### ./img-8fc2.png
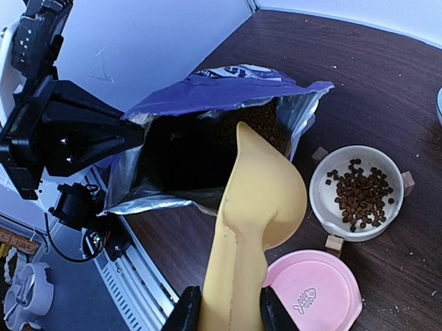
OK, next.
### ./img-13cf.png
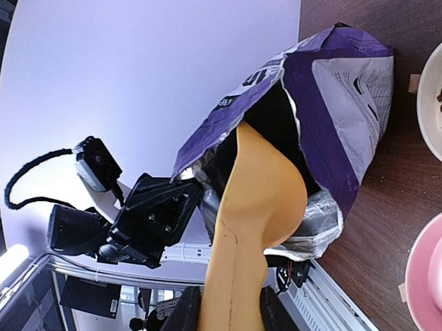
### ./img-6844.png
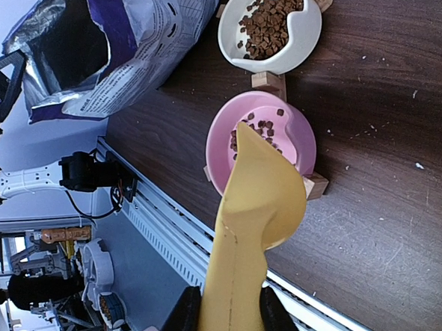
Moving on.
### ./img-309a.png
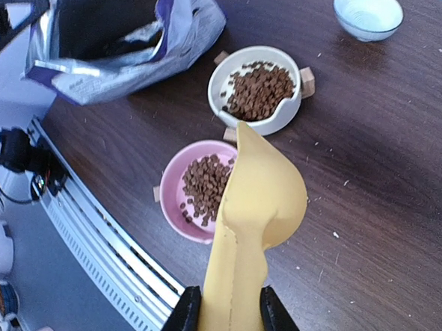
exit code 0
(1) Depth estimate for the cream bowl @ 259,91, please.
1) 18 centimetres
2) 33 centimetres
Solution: 2
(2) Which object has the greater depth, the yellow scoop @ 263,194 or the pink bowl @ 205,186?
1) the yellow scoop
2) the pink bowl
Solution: 2
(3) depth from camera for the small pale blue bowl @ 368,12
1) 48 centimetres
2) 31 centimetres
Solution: 2
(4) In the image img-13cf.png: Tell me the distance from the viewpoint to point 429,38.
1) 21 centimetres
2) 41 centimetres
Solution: 1
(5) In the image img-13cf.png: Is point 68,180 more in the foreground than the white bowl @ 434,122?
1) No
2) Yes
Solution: 1
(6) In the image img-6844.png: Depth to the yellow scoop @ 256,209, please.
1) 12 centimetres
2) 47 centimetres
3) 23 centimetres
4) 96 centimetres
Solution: 1
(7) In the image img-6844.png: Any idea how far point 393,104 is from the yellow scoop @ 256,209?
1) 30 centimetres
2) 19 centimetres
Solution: 2
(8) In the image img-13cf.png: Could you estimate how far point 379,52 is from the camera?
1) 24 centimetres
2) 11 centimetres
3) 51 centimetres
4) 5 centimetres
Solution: 1
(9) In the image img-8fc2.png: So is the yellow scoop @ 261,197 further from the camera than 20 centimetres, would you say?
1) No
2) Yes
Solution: 1
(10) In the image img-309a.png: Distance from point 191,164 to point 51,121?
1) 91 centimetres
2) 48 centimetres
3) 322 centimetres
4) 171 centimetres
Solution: 2
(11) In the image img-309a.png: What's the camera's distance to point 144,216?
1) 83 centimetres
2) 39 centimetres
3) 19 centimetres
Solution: 2
